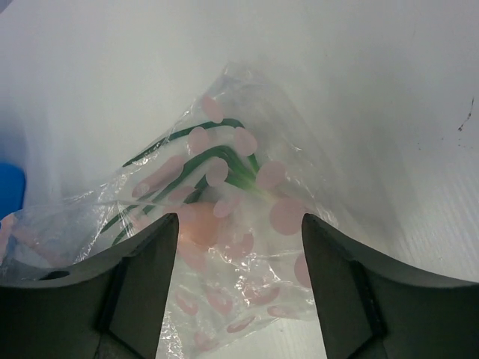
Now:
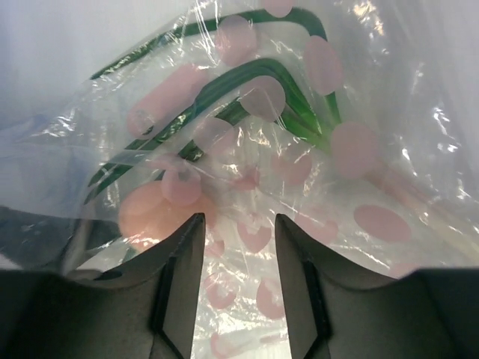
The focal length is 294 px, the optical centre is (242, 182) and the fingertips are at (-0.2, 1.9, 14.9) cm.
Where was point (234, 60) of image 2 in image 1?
[198, 150]
